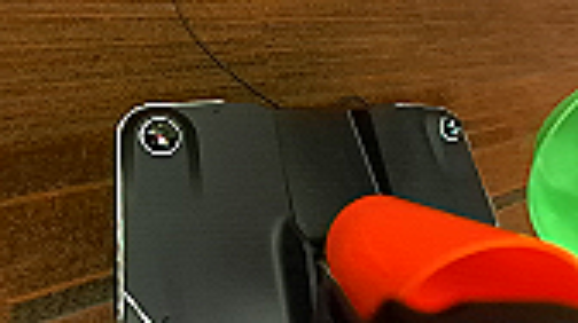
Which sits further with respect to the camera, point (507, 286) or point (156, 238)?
point (156, 238)

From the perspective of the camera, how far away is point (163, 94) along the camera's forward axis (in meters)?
0.488

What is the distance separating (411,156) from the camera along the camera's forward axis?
0.595 meters

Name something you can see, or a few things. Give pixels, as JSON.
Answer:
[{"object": "orange bowl", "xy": [421, 249]}]

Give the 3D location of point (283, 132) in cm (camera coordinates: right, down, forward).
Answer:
(-0.9, -5.4, 57.2)

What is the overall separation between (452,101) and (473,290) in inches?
27.45

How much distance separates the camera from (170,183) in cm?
42.3

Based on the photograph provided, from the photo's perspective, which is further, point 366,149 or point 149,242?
point 366,149

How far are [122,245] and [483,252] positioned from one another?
1.260 ft

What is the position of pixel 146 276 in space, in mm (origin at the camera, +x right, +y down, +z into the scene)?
(-176, 142, 385)

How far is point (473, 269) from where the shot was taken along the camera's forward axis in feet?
0.567

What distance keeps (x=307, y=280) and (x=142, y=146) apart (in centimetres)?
28.7

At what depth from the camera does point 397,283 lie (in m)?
0.142

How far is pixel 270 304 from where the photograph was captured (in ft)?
1.353

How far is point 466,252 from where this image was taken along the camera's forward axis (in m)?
0.136

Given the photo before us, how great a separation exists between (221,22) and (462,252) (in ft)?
2.260

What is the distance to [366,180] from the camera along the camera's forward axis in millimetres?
579
